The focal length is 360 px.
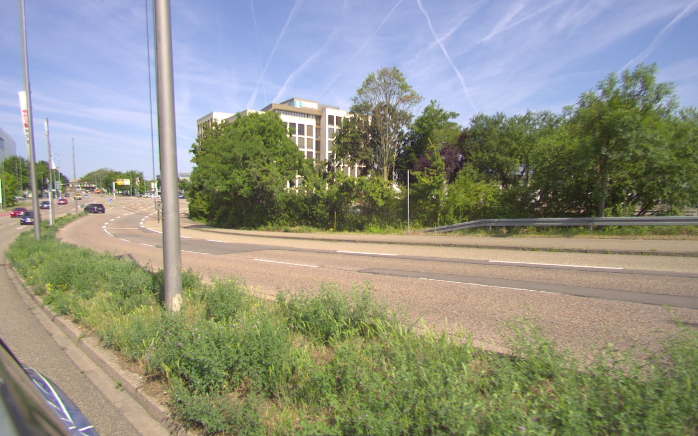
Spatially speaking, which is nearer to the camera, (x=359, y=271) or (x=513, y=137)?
(x=359, y=271)

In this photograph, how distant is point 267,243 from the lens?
802 inches

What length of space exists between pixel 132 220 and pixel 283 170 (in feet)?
96.5

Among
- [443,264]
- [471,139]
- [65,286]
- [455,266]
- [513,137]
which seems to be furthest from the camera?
[471,139]

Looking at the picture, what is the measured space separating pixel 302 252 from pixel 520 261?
7.76 meters

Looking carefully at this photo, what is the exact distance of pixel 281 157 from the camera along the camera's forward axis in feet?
134

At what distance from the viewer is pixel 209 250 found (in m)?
15.9

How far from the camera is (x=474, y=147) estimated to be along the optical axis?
32.6 meters

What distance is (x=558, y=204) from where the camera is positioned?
2153 centimetres

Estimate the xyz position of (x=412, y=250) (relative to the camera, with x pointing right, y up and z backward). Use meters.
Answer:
(2.60, -1.26, -13.78)

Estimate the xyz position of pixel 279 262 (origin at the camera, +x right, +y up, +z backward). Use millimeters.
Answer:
(-1928, -1346, -10915)

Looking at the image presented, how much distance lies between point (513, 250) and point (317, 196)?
49.5 ft

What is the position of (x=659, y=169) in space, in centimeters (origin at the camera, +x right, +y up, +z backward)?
(1543, 223, -1773)

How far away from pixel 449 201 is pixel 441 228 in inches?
72.3

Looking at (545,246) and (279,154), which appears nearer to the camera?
(545,246)

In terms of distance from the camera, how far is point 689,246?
11.0 meters

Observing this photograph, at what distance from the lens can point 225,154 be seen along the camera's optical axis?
34.4m

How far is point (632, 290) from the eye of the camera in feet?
19.2

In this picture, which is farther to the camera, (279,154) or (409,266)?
(279,154)

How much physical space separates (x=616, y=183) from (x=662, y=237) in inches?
187

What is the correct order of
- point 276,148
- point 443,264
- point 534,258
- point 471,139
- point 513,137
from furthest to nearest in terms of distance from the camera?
point 276,148, point 471,139, point 513,137, point 534,258, point 443,264

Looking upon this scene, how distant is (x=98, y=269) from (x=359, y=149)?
4113 cm

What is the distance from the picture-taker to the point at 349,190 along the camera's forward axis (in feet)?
78.4
